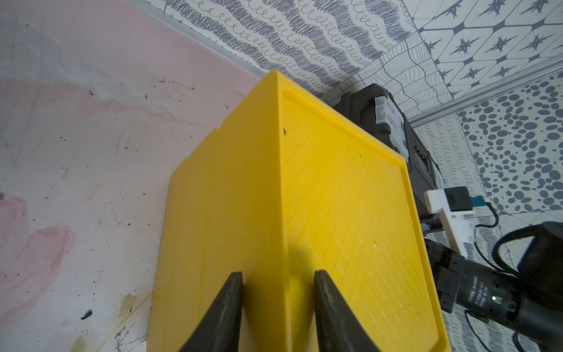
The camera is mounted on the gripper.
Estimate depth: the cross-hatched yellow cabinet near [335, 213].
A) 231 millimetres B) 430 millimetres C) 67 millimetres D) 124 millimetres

D

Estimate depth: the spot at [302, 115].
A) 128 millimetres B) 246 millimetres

A

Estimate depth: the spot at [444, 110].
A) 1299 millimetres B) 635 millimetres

B

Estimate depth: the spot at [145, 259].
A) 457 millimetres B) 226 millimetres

B

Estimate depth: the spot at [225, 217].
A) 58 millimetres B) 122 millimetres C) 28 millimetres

B

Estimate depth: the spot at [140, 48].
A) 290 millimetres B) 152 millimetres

A

